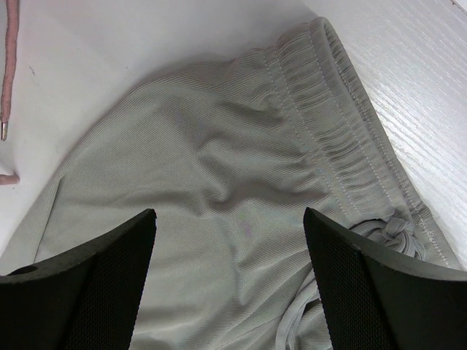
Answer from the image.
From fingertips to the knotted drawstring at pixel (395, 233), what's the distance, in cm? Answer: 9.9
